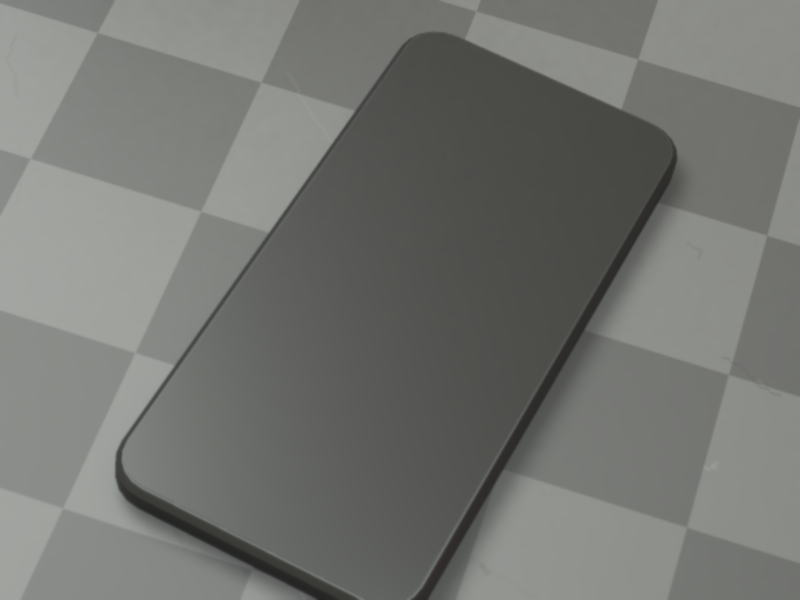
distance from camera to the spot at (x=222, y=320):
54cm
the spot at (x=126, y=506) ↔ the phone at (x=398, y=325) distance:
8cm
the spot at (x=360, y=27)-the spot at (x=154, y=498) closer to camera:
the spot at (x=154, y=498)
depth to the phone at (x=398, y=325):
55cm
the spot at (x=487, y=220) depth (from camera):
57cm
